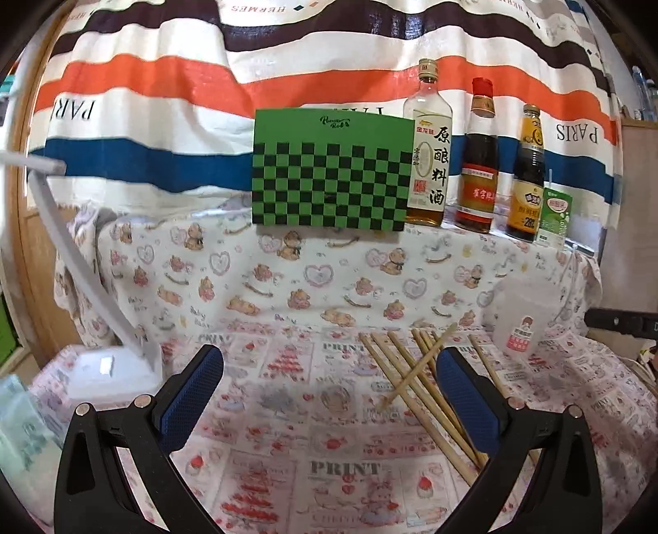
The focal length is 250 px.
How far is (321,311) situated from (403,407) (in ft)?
0.557

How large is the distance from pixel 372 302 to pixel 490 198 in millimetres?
239

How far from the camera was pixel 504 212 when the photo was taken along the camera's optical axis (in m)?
0.366

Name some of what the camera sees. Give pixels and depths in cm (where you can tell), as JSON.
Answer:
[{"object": "green checkered box", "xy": [333, 172], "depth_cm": 25.1}, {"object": "translucent plastic cup", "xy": [522, 316], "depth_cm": 25.7}, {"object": "green drink carton", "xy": [554, 214]}]

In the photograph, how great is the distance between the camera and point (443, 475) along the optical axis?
0.445 feet

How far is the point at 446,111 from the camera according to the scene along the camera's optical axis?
266 mm

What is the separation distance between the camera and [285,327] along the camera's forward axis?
33.8 cm

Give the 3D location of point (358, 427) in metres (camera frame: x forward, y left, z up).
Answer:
(0.191, -0.027, -0.134)

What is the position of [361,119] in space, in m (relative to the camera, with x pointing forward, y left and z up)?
(0.228, -0.035, 0.162)

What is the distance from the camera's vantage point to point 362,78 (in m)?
0.302

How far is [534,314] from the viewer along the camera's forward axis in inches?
9.58

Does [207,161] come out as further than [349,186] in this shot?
Yes

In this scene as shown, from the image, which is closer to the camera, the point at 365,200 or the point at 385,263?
the point at 365,200

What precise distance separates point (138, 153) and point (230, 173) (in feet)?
0.475

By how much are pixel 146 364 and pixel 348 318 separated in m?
0.263

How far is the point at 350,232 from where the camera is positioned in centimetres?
29.9

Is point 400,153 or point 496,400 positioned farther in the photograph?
point 400,153

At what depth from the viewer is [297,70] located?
25.6cm
